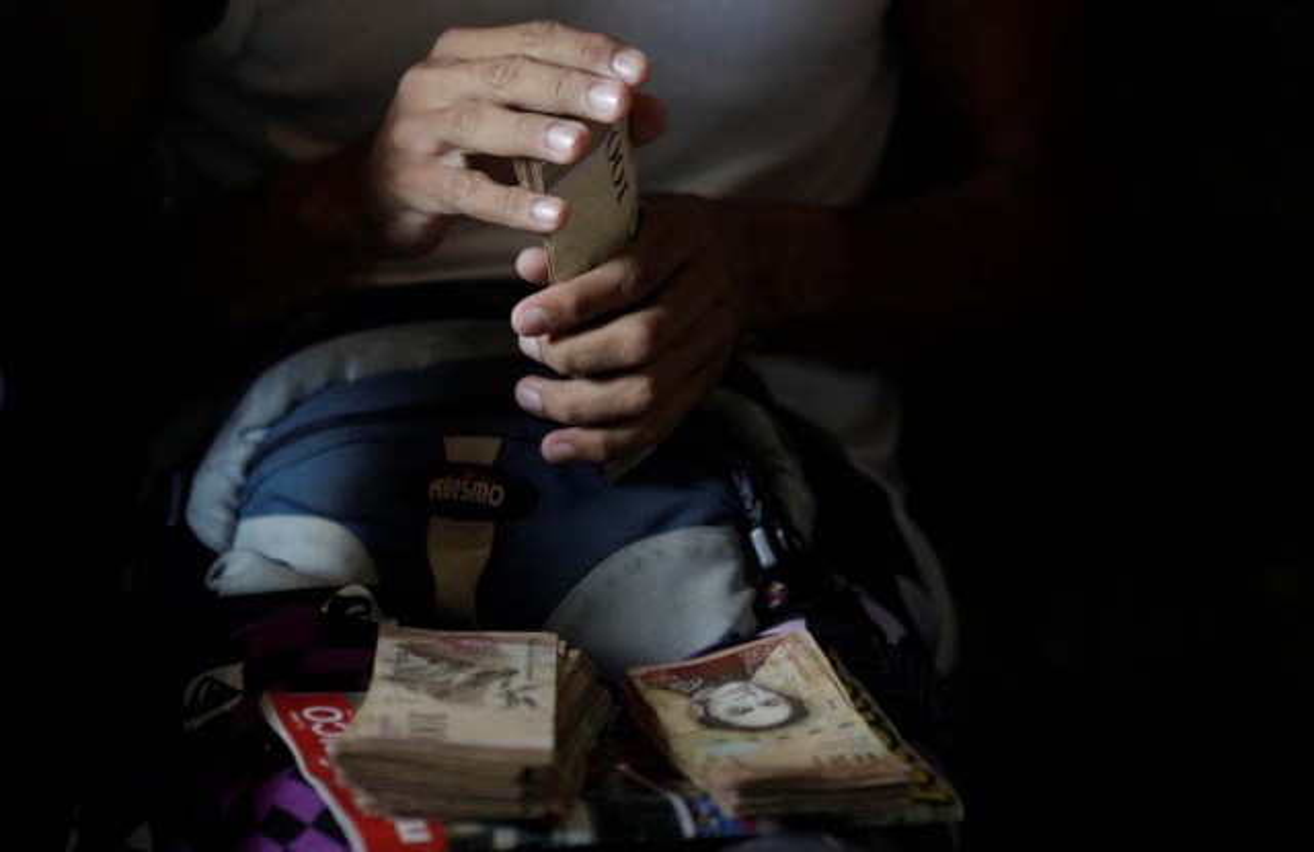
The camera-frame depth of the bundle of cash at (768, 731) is 4 ft.
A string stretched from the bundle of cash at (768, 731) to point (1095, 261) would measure 2 ft.
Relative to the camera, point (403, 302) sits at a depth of 4 ft.
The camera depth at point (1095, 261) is 5 ft.
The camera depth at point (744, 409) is 4 ft.
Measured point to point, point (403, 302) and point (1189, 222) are 2 ft apart.
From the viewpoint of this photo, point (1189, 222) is 5 ft away.
